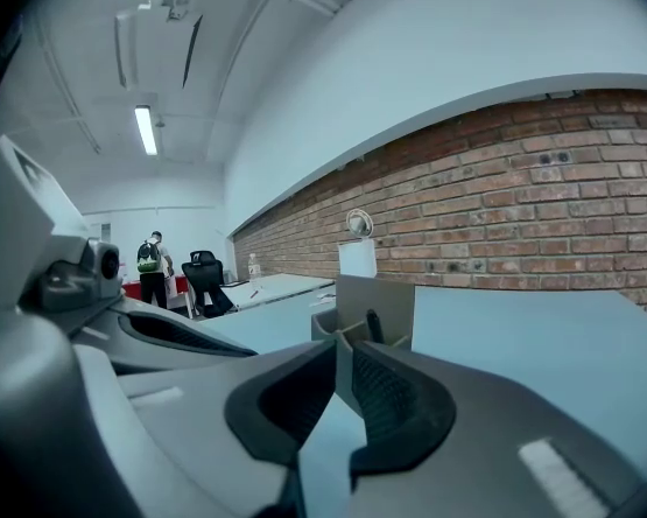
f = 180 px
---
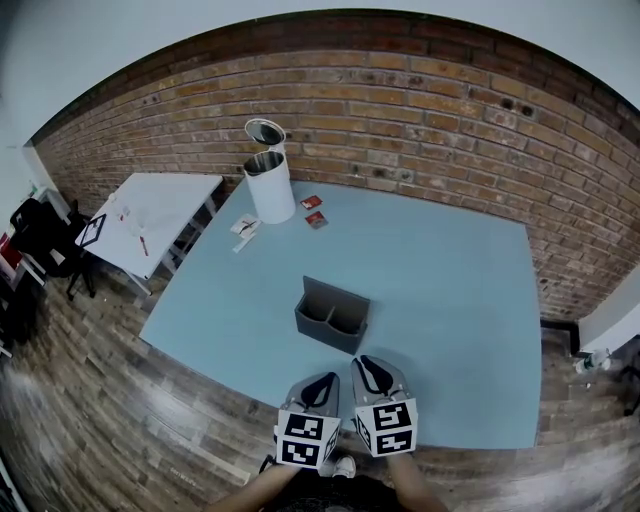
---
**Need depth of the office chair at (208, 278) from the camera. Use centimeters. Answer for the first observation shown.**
174.4 cm

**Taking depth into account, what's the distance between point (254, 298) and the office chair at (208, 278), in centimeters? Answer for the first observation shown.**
126.2 cm

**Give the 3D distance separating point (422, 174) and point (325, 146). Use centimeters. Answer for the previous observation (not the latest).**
52.1 cm

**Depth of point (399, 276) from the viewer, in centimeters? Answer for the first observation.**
74.0 cm

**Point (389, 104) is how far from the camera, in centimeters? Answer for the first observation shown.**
53.3 cm

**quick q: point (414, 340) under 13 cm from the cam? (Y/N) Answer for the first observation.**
N

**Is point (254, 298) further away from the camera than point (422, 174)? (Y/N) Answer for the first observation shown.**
Y

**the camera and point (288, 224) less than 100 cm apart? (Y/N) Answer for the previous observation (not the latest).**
N

